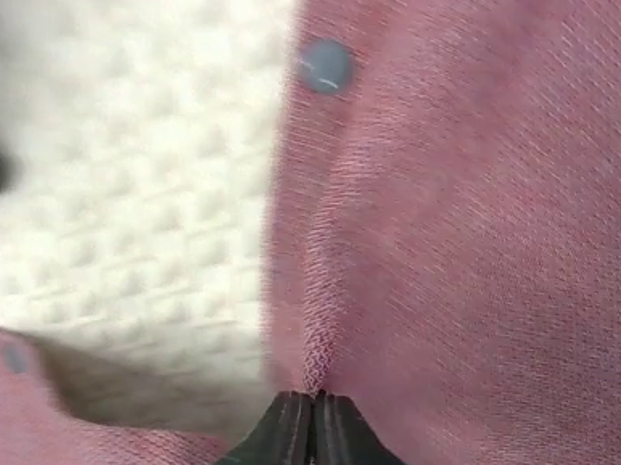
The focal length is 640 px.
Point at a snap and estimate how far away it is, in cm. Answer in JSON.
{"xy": [322, 63], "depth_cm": 14.0}
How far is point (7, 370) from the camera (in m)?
0.208
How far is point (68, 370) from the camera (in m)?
0.203
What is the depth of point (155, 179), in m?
0.164
